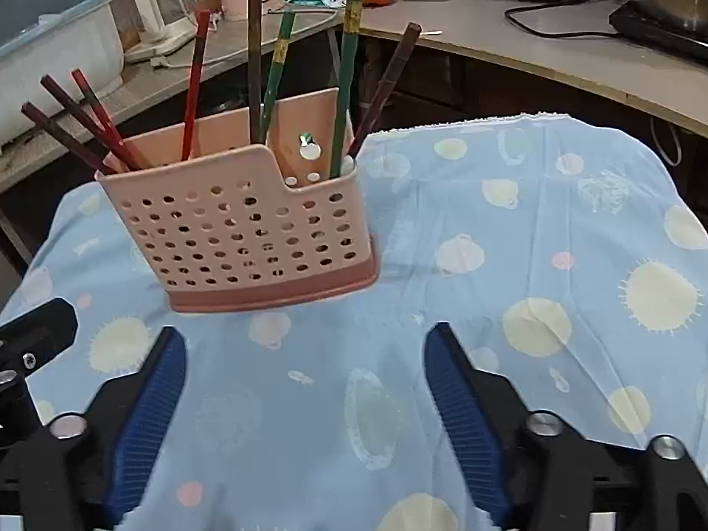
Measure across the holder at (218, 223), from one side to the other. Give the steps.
Physical size ≈ 16.2 cm
Edge pixels: (213, 115), (257, 308)
Apparent size = √((257 - 213)² + (308 - 115)²) = 198 px
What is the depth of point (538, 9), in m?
0.773
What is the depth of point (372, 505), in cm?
23.1
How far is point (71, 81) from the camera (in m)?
0.722
